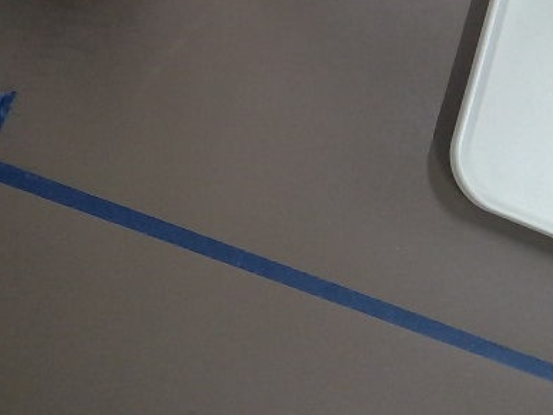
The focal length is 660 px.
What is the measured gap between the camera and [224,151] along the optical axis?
36.0 centimetres

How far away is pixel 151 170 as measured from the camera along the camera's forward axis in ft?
1.14

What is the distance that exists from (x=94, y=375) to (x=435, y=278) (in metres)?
0.19

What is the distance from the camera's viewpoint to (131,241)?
34.2cm

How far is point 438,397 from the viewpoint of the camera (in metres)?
0.38

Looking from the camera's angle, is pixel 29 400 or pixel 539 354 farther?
pixel 539 354

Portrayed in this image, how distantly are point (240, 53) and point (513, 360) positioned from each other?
236mm

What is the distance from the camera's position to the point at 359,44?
1.273ft

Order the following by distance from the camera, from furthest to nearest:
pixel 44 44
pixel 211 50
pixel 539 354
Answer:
pixel 539 354 > pixel 211 50 > pixel 44 44

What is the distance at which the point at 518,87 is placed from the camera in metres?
0.41

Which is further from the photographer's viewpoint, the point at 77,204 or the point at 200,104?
the point at 200,104

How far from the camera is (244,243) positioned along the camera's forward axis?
357 millimetres

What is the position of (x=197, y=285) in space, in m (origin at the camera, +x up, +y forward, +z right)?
(-0.041, 0.348, -0.041)

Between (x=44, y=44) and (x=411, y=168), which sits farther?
(x=411, y=168)

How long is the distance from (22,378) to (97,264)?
0.211 feet

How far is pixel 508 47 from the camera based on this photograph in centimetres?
41.2

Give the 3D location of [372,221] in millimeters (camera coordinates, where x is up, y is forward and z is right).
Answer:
(-8, 377, 54)

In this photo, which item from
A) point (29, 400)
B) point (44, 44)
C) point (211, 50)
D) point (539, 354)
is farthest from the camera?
point (539, 354)

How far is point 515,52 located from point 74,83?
0.870 ft

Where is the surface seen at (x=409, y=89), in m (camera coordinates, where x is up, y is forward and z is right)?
(0.070, 0.393, 0.079)

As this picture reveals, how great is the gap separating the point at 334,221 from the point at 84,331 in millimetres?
144

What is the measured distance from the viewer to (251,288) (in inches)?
13.99

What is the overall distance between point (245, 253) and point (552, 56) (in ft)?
0.77
